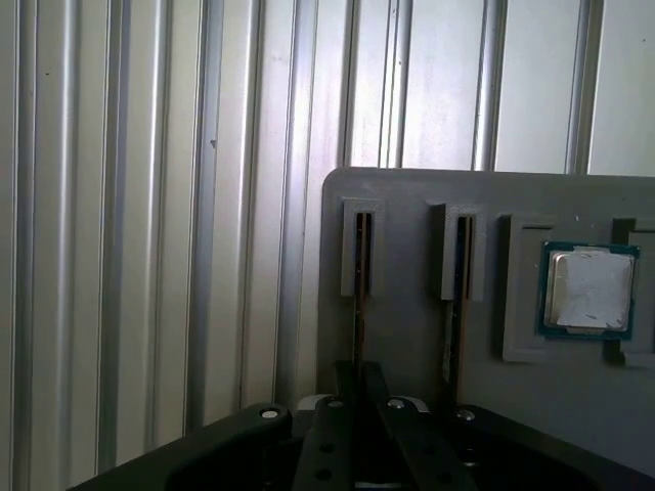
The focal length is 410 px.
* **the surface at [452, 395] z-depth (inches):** 6.3
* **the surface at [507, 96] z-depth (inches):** 6.6
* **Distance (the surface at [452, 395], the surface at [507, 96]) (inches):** 4.9
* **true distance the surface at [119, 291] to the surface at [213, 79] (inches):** 4.0
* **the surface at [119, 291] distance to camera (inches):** 7.0
